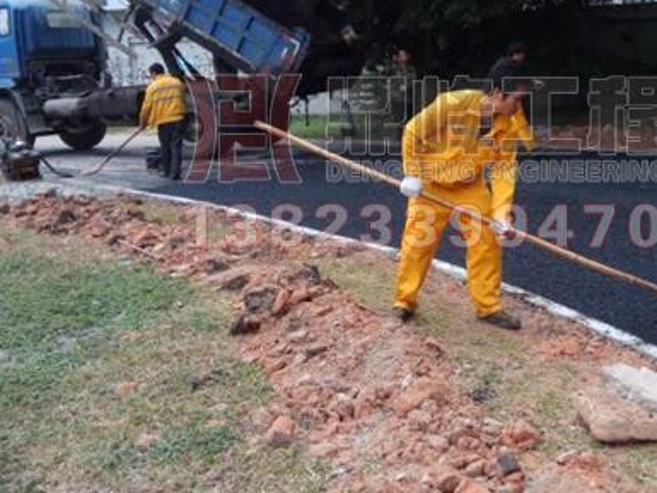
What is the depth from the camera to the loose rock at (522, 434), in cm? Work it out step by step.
Edges: (503, 436), (540, 436)
True span across the line of sight ≈ 14.1 cm
Apparent span = 540 − 503 = 37 px
Focal length ≈ 860 px
Depth = focal length × true span ÷ apparent span = 860 × 14.1 ÷ 37 = 327.7 cm
